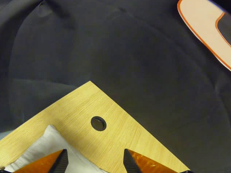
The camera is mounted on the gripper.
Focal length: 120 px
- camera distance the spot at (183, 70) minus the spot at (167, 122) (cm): -9
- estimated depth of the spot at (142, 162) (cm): 10
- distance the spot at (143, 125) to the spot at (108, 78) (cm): 24
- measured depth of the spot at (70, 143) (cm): 23
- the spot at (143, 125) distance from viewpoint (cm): 42
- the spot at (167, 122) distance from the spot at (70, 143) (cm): 32
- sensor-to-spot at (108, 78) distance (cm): 39
